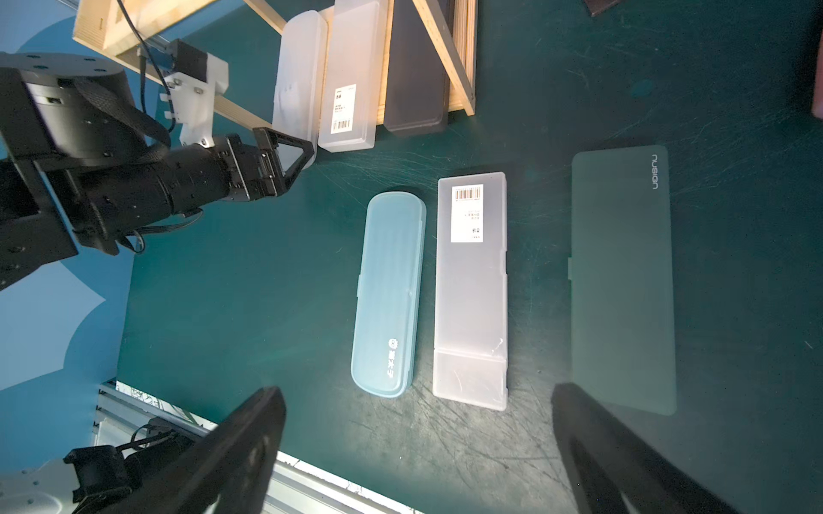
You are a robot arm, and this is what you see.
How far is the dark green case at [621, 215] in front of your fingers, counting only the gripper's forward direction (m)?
0.168 metres
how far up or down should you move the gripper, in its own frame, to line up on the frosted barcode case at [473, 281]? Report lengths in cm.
down: 7.2 centimetres
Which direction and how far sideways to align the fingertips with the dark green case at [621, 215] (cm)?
right: 17.7 centimetres
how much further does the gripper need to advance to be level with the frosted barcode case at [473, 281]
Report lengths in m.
0.181 metres
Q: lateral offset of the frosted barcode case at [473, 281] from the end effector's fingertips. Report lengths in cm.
right: 6.0 centimetres
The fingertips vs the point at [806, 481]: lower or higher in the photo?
higher
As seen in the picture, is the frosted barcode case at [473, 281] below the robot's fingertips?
no
